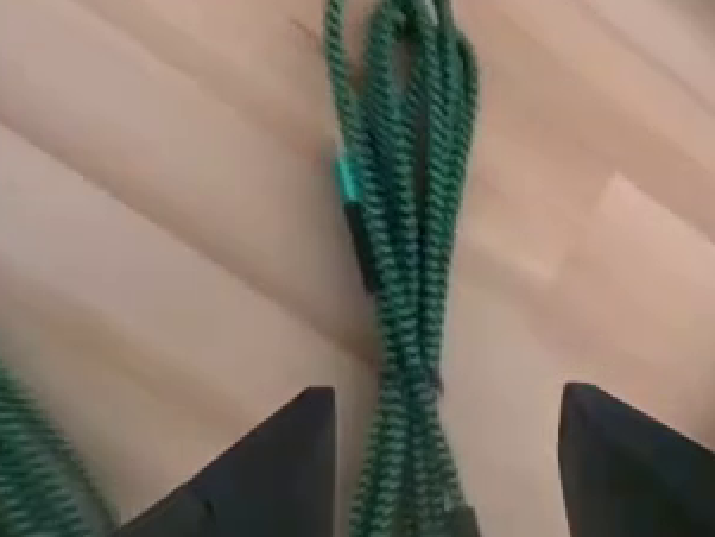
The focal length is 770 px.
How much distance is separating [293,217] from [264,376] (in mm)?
33

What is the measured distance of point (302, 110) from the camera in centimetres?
16.3

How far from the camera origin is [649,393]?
0.597 feet

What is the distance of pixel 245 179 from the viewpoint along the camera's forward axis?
15.9 cm

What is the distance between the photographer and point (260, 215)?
0.524 feet

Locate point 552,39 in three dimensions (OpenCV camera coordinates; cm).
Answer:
(4.6, -5.4, 18.0)

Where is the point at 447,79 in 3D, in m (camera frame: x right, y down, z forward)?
(0.018, -0.038, 0.156)

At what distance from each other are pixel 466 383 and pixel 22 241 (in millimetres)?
96

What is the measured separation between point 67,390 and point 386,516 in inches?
2.61

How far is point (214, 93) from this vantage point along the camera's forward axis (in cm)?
15.8

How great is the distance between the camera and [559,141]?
0.587 feet

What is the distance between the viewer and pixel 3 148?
0.147 meters

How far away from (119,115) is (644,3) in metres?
0.127

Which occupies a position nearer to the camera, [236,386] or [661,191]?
[236,386]

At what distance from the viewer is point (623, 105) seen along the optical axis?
0.184 metres

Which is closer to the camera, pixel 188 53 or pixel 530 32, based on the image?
pixel 188 53

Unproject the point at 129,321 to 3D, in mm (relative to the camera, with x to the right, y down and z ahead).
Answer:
(-45, 11, 152)

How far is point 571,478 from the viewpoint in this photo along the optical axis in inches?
3.93

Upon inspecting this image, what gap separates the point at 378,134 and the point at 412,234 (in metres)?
0.021

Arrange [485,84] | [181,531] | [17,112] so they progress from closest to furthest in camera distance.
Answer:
[181,531], [17,112], [485,84]

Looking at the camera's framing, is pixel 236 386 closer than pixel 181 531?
No

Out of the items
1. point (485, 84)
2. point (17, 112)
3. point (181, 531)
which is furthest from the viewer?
point (485, 84)

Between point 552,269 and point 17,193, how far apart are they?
0.374 feet
